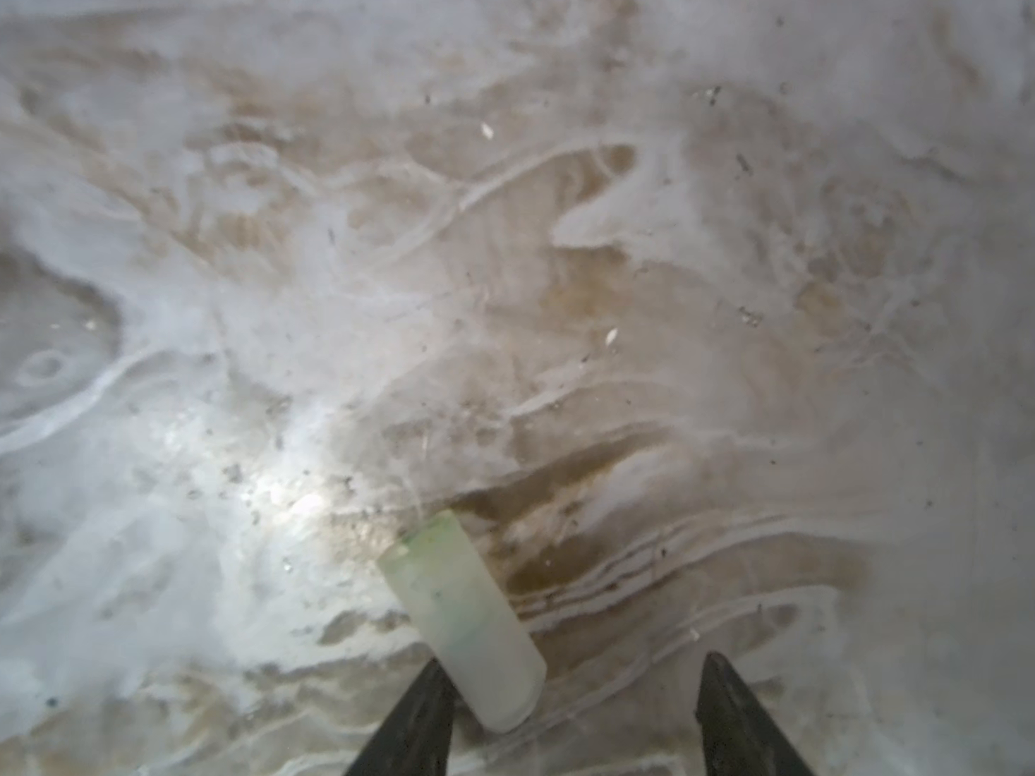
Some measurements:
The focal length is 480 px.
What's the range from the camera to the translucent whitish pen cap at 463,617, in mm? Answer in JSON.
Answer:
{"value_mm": 93}
